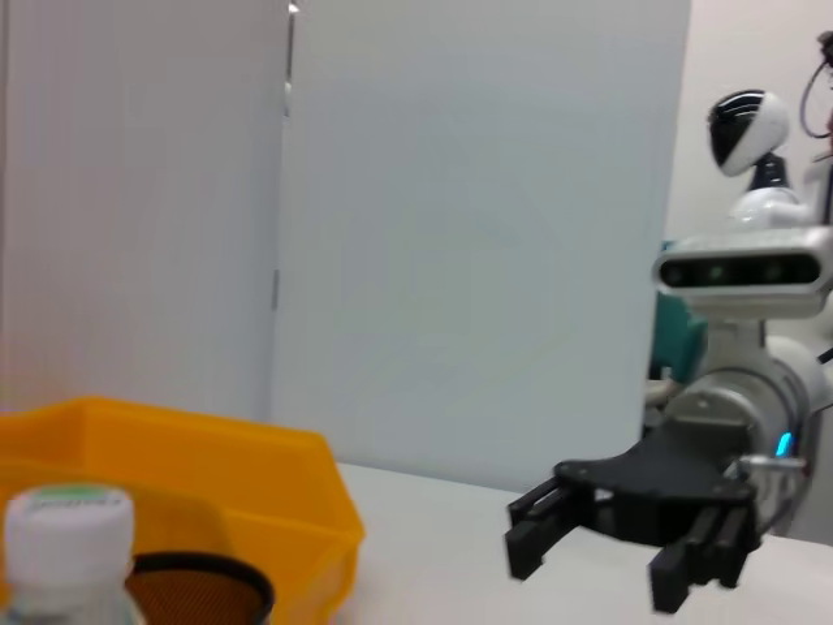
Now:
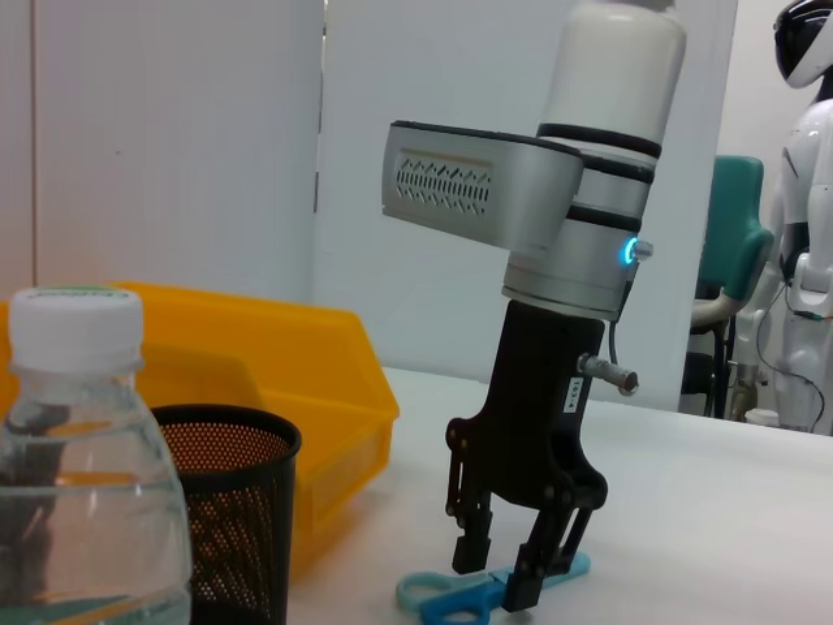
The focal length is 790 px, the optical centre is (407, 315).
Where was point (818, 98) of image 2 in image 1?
[750, 187]
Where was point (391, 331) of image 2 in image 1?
[350, 428]
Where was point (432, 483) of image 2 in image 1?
[396, 602]
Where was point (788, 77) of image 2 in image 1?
[721, 166]
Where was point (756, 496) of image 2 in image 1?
[710, 606]
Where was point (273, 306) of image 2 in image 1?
[239, 426]
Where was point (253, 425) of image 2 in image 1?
[224, 573]
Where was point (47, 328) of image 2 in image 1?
[47, 544]
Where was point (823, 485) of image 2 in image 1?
[772, 590]
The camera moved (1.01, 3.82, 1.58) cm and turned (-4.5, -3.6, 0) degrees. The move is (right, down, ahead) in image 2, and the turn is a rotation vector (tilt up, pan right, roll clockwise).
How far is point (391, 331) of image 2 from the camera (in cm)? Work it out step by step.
Same point in image 1: (350, 428)
Lens distortion: small
Without the rotation = (350, 428) rotated by (4.5, 3.6, 0) degrees = (400, 365)
Disparity in y = 365 - 331 = 34 px
Pixels from centre = 365 - 315 = 50 px
Depth = (focal length * move down - pixels from centre * move ahead) / disparity = (790 * 3.82 - 50 * 1.58) / 34 = (3017.8 - 79) / 34 = 2938.8 / 34 = 86.4 cm
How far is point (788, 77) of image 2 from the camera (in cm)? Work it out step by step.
Same point in image 1: (721, 166)
Lens distortion: small
Without the rotation = (721, 166) rotated by (4.5, 3.6, 0) degrees = (787, 95)
Disparity in y = 95 - 77 = 18 px
Pixels from centre = 95 - 315 = -220 px
Depth = (focal length * move down - pixels from centre * move ahead) / disparity = (790 * 3.82 - (-220) * 1.58) / 18 = (3017.8 - (-347.6)) / 18 = 3365.4 / 18 = 187.0 cm
